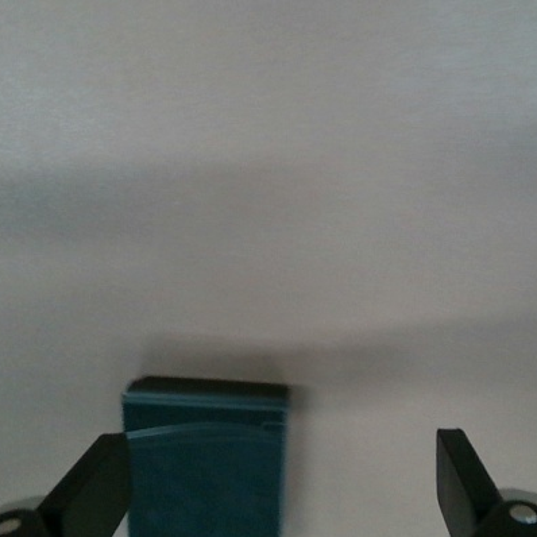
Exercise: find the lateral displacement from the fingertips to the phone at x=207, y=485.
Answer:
0.037 m to the left
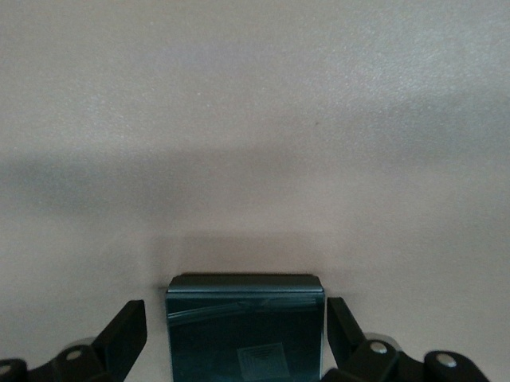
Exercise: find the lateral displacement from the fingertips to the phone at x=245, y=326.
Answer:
0.006 m to the right
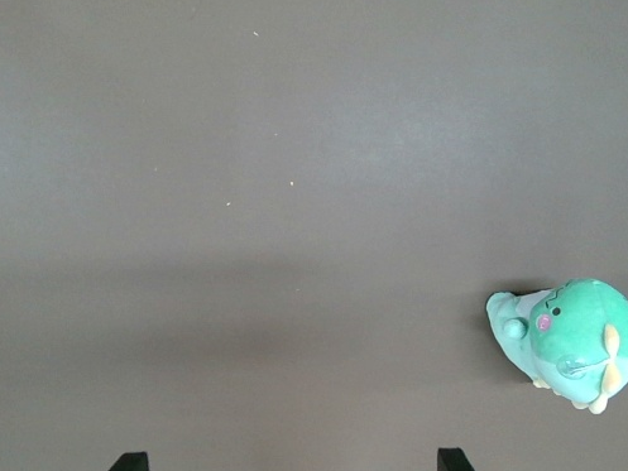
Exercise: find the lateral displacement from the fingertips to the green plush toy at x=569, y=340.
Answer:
0.244 m to the right
